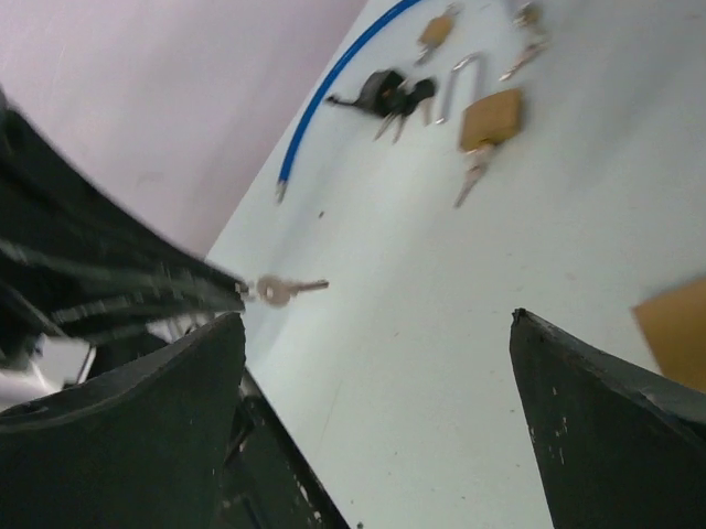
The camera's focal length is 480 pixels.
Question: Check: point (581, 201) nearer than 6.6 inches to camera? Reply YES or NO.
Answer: NO.

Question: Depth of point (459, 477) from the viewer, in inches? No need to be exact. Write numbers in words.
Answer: Twelve inches.

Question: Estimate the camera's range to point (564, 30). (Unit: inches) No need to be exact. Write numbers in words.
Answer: Sixteen inches.

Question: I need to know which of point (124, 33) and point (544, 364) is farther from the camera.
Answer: Point (124, 33).

